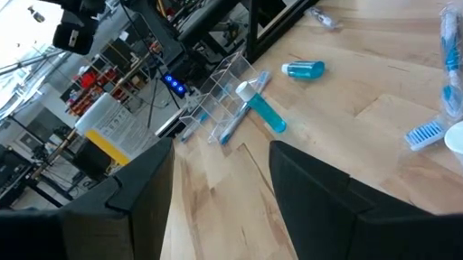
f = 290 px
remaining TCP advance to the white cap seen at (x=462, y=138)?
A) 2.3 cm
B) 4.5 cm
B
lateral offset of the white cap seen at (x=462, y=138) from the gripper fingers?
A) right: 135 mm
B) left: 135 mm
A
